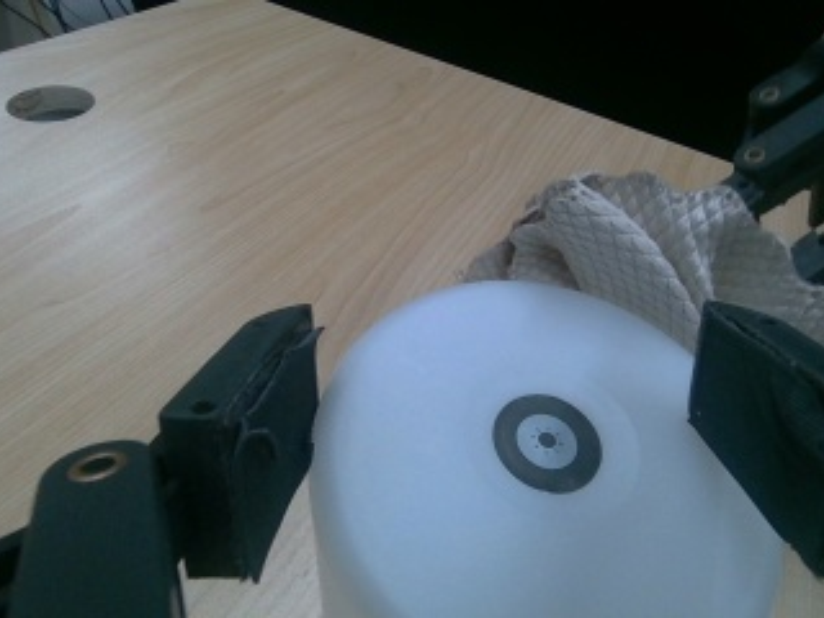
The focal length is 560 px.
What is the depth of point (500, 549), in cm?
7.0
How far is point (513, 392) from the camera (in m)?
0.088
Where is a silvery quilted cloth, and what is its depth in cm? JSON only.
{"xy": [660, 248], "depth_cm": 12.8}
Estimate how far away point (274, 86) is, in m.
0.416
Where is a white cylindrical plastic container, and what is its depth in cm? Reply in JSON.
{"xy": [526, 495], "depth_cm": 7.6}
